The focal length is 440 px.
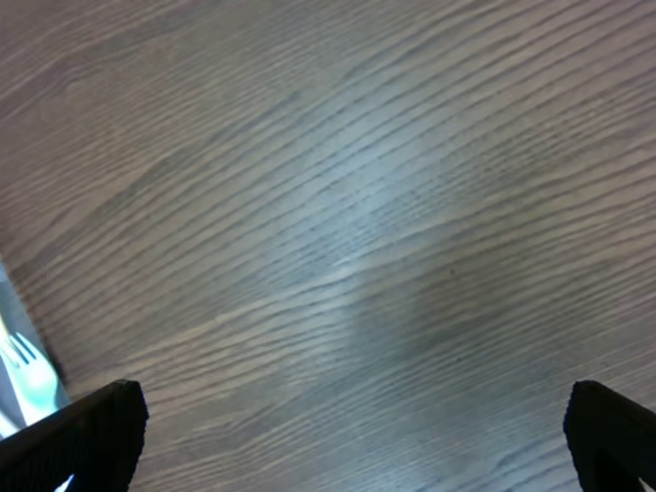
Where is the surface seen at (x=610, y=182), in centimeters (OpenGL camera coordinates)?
(18.3, 4.1, -27.7)

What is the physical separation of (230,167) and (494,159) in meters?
0.181

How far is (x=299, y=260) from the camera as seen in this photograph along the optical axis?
1.022 feet

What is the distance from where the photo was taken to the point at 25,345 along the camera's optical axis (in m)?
0.338

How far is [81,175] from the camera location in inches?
13.20

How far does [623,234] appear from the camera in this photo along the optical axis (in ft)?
0.909

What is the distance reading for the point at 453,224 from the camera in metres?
0.294

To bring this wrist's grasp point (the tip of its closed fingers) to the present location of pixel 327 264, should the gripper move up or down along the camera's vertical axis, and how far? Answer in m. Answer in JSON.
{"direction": "up", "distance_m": 0.022}

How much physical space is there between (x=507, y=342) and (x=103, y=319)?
0.291 meters

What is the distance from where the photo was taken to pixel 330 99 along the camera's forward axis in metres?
0.304

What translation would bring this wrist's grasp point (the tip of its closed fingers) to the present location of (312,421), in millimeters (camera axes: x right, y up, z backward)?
(-15, -90, -219)

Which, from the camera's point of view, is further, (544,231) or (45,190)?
(45,190)

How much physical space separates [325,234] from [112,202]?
0.160 metres

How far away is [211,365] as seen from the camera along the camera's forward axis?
0.324 meters

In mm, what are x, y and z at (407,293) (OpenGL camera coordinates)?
(55, -32, -300)

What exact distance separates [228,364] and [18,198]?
0.670 ft

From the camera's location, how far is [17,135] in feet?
1.123

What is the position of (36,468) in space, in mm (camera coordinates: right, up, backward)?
(-43, -33, -67)

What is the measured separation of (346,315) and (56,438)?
0.244m

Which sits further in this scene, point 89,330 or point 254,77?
point 89,330

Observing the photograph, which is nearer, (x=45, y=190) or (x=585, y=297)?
(x=585, y=297)

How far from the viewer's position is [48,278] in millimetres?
342

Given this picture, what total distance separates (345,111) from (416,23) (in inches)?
2.94

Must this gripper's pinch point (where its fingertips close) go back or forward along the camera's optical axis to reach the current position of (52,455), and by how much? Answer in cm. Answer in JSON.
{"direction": "back", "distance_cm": 2.5}

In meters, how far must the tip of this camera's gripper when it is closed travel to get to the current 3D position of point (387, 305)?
0.211
